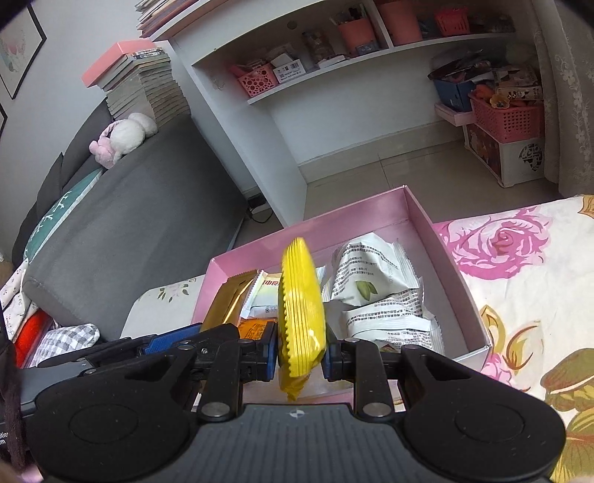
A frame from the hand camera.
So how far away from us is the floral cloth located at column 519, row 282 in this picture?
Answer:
about 7.2 inches
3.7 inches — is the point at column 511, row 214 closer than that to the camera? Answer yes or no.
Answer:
no
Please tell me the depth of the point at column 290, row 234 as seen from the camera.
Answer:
about 12.4 inches
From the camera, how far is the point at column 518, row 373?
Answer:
about 5.5 inches
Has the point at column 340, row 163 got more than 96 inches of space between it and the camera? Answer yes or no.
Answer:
no
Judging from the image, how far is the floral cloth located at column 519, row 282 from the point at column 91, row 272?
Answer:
about 26.9 inches
